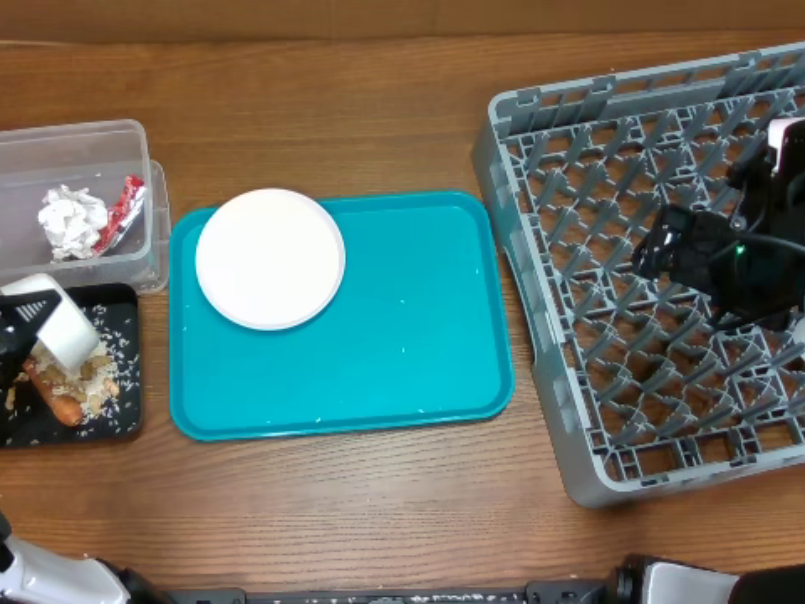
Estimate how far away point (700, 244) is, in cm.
64.6
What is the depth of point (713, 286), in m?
0.65
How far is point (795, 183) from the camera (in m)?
0.56
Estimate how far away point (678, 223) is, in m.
0.67
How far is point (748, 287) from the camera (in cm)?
60.5
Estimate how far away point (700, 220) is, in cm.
64.6
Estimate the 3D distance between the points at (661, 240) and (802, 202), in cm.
12.3
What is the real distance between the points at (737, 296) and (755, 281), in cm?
4.1
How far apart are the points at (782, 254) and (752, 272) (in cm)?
8.7
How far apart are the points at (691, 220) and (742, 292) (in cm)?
7.4
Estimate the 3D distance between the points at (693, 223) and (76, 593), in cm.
58.7
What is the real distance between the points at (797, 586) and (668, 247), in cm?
32.1
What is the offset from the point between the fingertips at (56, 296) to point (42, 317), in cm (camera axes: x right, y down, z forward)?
-0.5, 2.2, -2.3
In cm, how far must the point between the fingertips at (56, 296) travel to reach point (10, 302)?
4.5
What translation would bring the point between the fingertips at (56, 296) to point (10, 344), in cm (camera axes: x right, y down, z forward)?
-2.2, 4.7, -5.7
